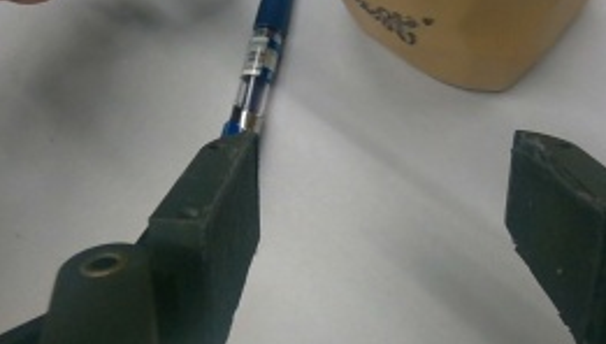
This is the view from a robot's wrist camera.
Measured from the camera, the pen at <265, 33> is 185 millimeters away.
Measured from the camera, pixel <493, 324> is 132 millimeters away.
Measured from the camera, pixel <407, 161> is 157 millimeters away.
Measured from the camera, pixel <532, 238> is 89 millimeters away.
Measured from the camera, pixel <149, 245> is 71 millimeters away.
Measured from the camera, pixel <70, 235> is 200 millimeters away.
